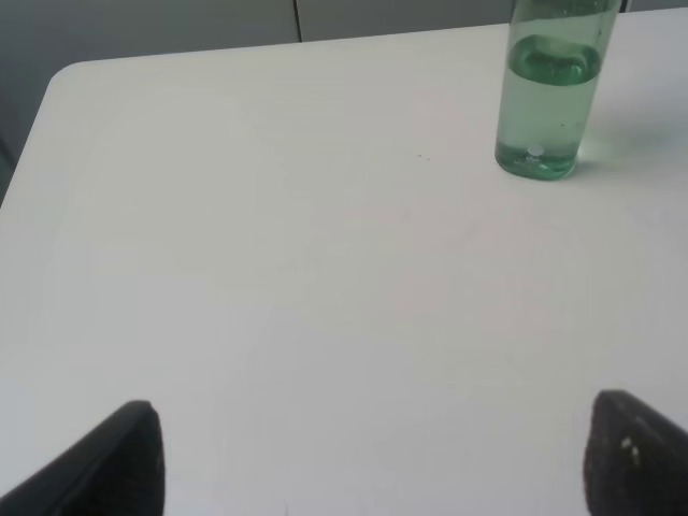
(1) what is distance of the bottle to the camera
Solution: About 18.4 inches
